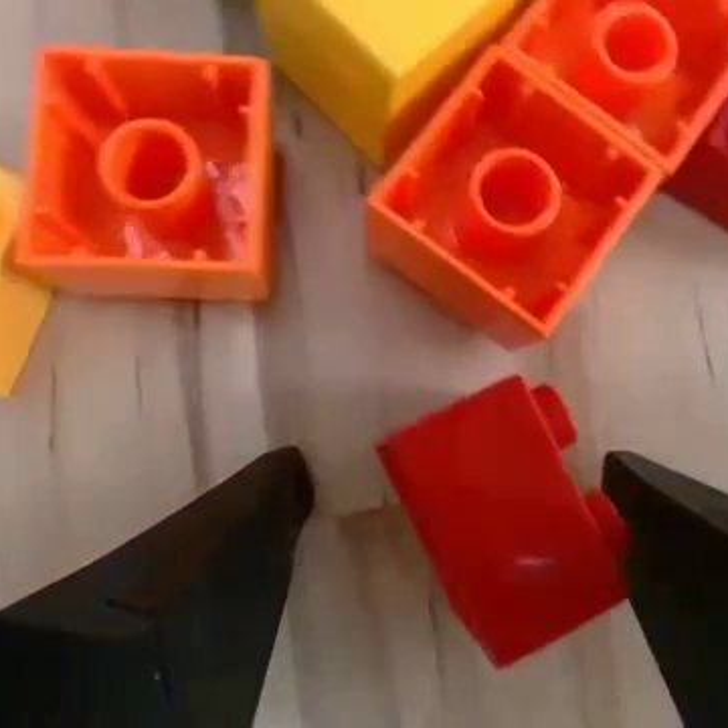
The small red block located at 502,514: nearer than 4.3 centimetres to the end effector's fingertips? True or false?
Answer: true
